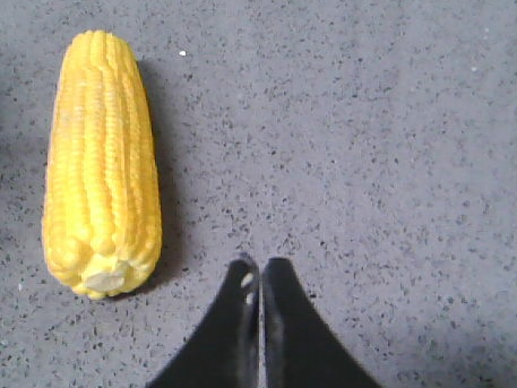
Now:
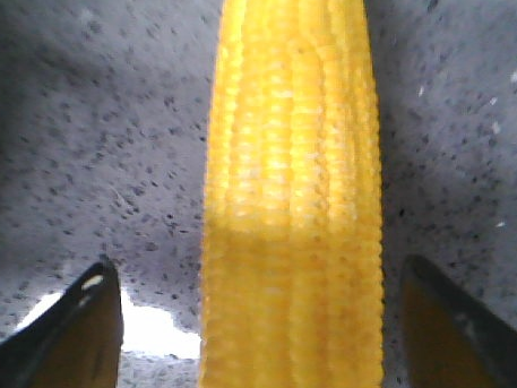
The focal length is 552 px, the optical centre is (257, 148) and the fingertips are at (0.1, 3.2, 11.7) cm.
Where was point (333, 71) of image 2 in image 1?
[107, 74]
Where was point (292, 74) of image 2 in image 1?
[86, 76]
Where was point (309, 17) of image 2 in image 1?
[95, 58]
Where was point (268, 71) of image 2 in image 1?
[74, 79]
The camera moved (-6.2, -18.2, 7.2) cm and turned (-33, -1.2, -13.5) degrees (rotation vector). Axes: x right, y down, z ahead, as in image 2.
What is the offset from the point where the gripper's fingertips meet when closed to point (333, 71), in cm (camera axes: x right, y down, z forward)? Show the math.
Match in image 1: (107, 74)
Lens distortion: small
With the camera's turn undone = (107, 74) rotated by (33, 1.2, 13.5) degrees = (147, -370)
Shift in y = -370 - 71 = -441 px
Pixels from centre = -370 - 148 = -518 px
Depth = (focal length × move down - pixels from centre × move ahead) / shift = (552 × (-18.2) - (-518) × 7.2) / (-441) = (-10046.4 - (-3729.6)) / (-441) = -6316.8 / (-441) = 14.3 cm
Right of the camera = (x - centre x) × depth / focal length = (333 - 257) × 14.3 / 552 = 2.0 cm
Down from the camera = (y - centre y) × depth / focal length = (71 - 148) × 14.3 / 552 = -2.0 cm
Offset = (right, down, depth) - fingertips = (2.0, -2.0, 14.3) - (0.1, 3.2, 11.7) = (1.9, -5.2, 2.6) cm
Between the fingers? no
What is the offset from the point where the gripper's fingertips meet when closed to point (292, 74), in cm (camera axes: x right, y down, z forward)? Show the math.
Match in image 1: (86, 76)
Lens distortion: small
With the camera's turn undone = (86, 76) rotated by (33, 1.2, 13.5) degrees = (119, -374)
Shift in y = -374 - 74 = -448 px
Pixels from centre = -374 - 148 = -522 px
Depth = (focal length × move down - pixels from centre × move ahead) / shift = (552 × (-18.2) - (-522) × 7.2) / (-448) = (-10046.4 - (-3758.4)) / (-448) = -6288 / (-448) = 14.0 cm
Right of the camera = (x - centre x) × depth / focal length = (292 - 257) × 14.0 / 552 = 0.9 cm
Down from the camera = (y - centre y) × depth / focal length = (74 - 148) × 14.0 / 552 = -1.9 cm
Offset = (right, down, depth) - fingertips = (0.9, -1.9, 14.0) - (0.1, 3.2, 11.7) = (0.8, -5.1, 2.3) cm
Between the fingers? no
